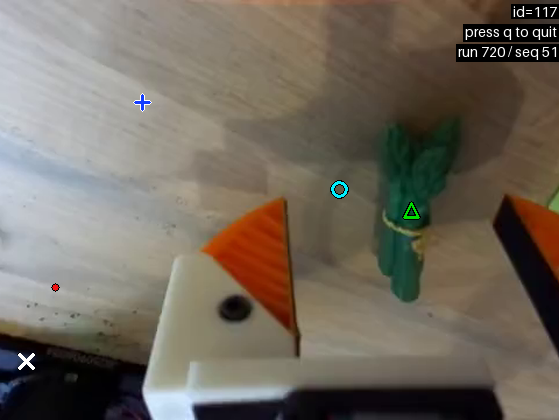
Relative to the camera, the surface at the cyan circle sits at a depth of 21.5 cm.
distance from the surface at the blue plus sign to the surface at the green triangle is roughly 13.1 cm
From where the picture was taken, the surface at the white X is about 27.0 cm away.
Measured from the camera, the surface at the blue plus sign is 18.6 cm away.
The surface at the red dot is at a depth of 24.4 cm.
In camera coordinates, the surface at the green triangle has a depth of 19.9 cm.
